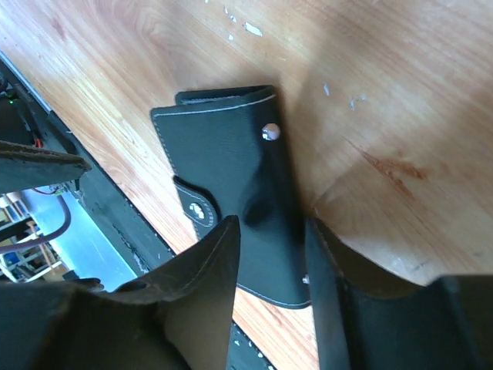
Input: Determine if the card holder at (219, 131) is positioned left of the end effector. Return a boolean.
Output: true
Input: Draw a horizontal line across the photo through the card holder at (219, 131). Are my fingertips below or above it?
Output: below
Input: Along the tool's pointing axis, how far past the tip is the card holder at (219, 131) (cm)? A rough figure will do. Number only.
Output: 2
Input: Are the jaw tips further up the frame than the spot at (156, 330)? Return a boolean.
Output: true
